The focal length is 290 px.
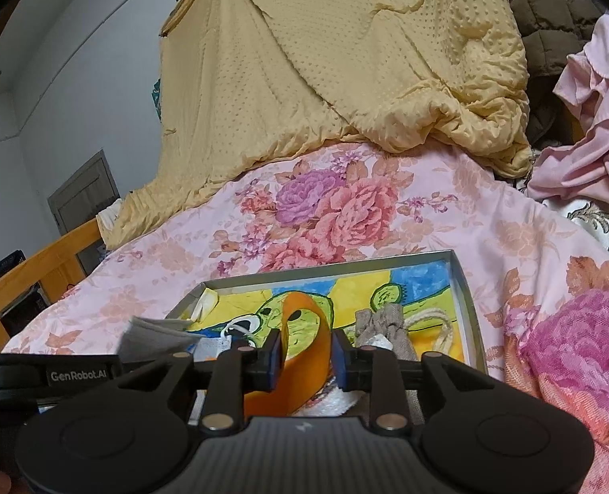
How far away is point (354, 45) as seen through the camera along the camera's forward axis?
2.120 feet

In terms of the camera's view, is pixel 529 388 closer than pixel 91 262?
Yes

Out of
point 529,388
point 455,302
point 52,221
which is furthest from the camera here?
point 52,221

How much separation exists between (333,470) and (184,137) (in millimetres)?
1040

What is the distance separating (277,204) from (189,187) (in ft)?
1.016

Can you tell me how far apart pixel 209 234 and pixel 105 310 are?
0.248 metres

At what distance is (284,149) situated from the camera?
0.600 metres

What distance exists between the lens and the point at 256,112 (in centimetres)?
69.1

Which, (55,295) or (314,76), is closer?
(55,295)

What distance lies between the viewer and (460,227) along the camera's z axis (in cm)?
36.2

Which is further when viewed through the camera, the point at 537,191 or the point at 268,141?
the point at 268,141

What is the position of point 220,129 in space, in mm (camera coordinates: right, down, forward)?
(-216, -305, 702)

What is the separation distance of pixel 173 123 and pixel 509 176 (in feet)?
3.372

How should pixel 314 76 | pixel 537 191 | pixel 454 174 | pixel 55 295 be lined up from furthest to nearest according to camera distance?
pixel 314 76
pixel 55 295
pixel 454 174
pixel 537 191

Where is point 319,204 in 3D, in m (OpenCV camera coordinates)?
(0.025, -0.073, 0.507)

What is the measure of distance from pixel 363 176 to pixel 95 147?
5.103ft

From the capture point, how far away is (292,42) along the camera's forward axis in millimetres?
683

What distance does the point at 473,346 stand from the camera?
181mm

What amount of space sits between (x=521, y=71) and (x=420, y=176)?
29.2 centimetres

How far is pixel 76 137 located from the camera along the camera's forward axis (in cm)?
129.1

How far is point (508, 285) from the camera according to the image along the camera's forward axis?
216 mm

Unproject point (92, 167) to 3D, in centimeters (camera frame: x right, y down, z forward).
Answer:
(-121.7, -48.1, 134.4)

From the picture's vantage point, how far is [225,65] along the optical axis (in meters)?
0.721
